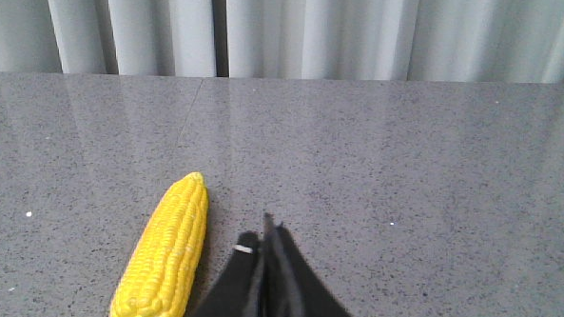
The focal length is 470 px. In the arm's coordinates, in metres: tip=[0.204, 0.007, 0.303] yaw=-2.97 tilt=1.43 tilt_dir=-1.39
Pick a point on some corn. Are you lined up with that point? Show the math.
Corn: at (153, 290)
Spot straight below the gripper: below the image
Offset right in the image ≈ -0.078 m
Offset up in the image ≈ 0.128 m
Image right, in the arm's axes = (cos(yaw), sin(yaw)) = (cos(-2.97), sin(-2.97)) = (-0.985, -0.171)
Image up, in the arm's axes = (-sin(yaw), cos(yaw)) = (0.171, -0.985)
Move = offset right * image right + offset up * image up = -0.078 * (-0.985, -0.171) + 0.128 * (0.171, -0.985) = (0.099, -0.113) m
Target = tip + move = (0.204, 0.007) + (0.099, -0.113) = (0.303, -0.106) m
Length of the move = sqrt(0.099^2 + (-0.113)^2) = 0.150 m
Lined up (within 0.02 m)? 0.150 >= 0.02, so no
